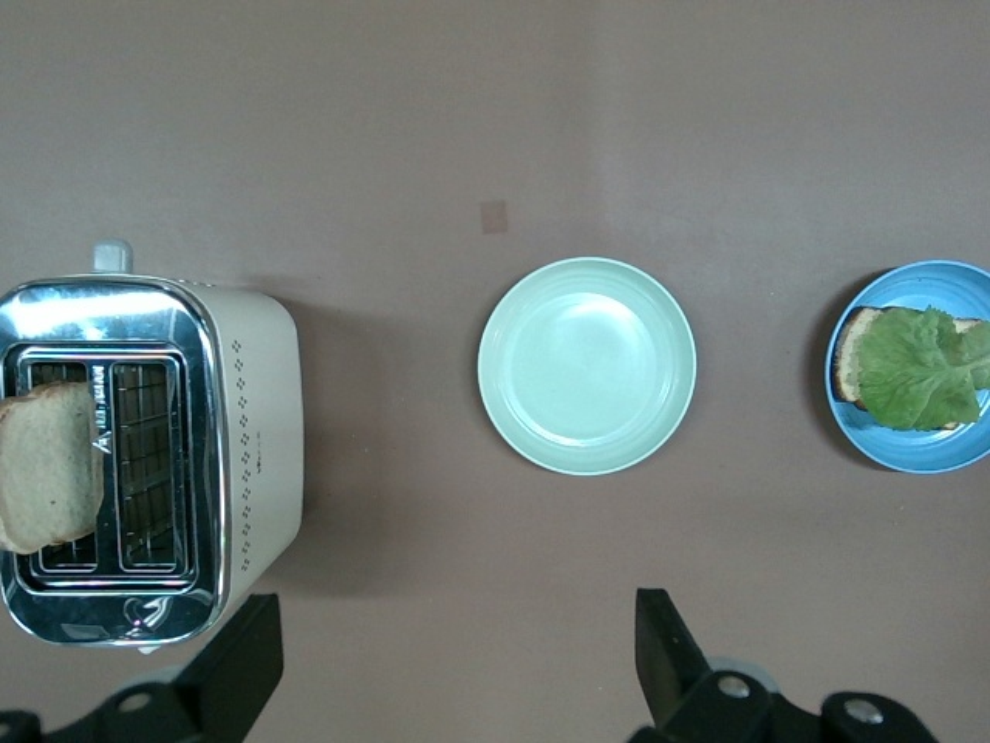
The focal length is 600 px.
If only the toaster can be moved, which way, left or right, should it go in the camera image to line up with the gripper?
right

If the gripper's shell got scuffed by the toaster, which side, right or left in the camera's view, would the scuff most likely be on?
left

